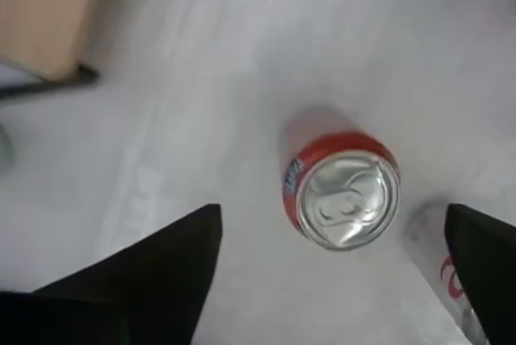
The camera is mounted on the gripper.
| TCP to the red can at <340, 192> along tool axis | 5.6 centimetres. |
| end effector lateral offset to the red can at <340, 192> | Right 1.0 centimetres. |
